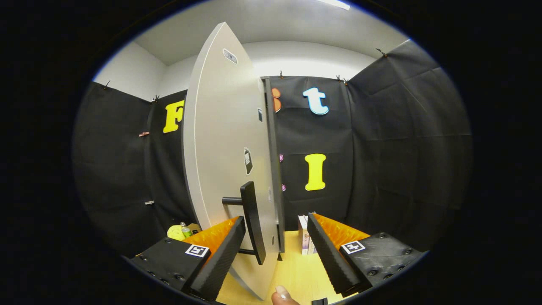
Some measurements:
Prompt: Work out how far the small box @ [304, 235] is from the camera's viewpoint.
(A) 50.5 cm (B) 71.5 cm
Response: (A)

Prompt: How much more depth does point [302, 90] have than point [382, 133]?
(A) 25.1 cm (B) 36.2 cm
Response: (A)

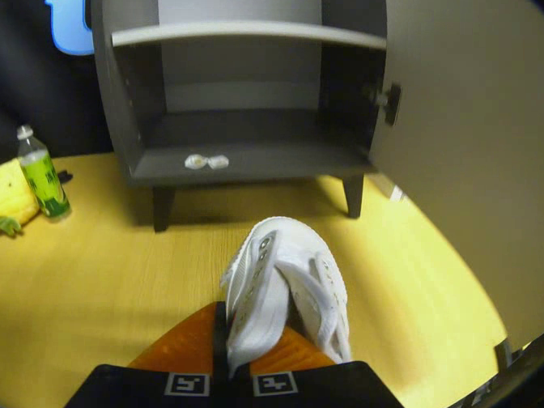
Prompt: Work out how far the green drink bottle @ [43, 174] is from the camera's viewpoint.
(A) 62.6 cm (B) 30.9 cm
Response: (B)

